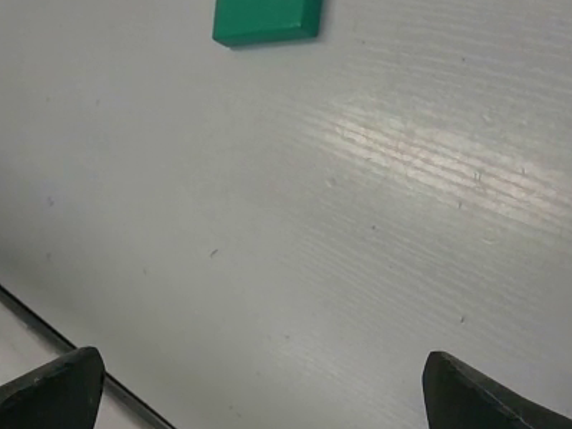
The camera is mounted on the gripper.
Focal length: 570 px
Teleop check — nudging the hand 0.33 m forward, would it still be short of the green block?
No.
